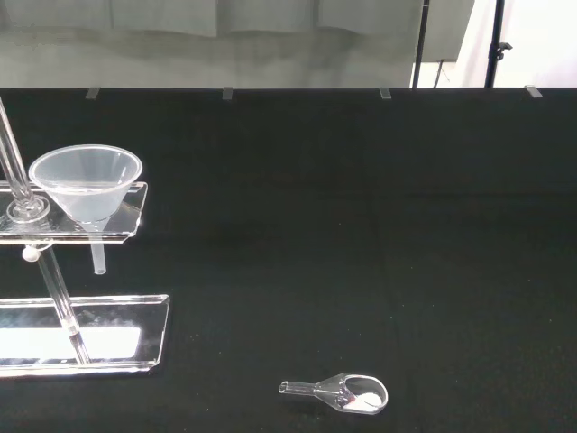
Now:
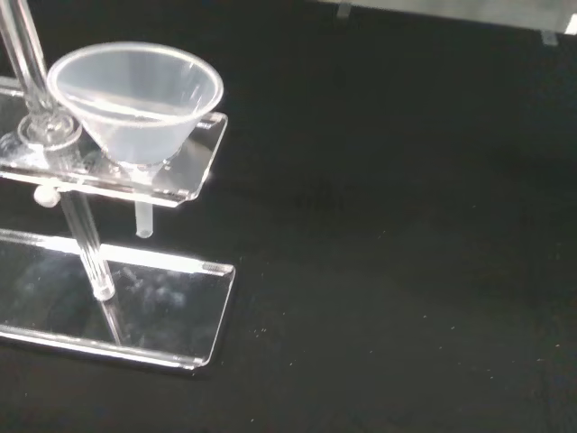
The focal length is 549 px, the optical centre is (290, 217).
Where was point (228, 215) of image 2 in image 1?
[158, 260]
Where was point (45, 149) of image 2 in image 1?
[26, 222]
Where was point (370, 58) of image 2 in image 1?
[252, 128]
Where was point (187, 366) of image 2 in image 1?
[144, 369]
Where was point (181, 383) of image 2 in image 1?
[141, 382]
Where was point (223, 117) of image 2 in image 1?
[144, 184]
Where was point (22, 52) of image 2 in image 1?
[8, 161]
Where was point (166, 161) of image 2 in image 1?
[110, 217]
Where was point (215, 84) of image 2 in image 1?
[137, 163]
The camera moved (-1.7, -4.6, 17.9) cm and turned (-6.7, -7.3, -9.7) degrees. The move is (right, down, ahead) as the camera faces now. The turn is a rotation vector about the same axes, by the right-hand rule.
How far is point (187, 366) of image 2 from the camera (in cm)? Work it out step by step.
Same point in image 1: (144, 369)
Lens distortion: small
Corrected for the turn = (144, 369) rotated by (6.7, 7.3, 9.7) degrees = (202, 279)
Disparity in y = 279 - 366 = -87 px
Pixels from centre = 279 - 217 = 62 px
Depth = (focal length · move down - pixels from centre · move ahead) / disparity = (549 · (-4.6) - 62 · 17.9) / (-87) = (-2525.4 - 1109.8) / (-87) = -3635.2 / (-87) = 41.8 cm
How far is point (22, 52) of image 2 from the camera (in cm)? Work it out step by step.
Same point in image 1: (8, 161)
Lens distortion: small
Corrected for the turn = (8, 161) rotated by (6.7, 7.3, 9.7) degrees = (104, 60)
Disparity in x = 104 - 22 = 82 px
Pixels from centre = 104 - 290 = -186 px
Depth = (focal length · move right - pixels from centre · move ahead) / disparity = (549 · (-1.7) - (-186) · 17.9) / 82 = (-933.3 - (-3329.4)) / 82 = 2396.1 / 82 = 29.2 cm
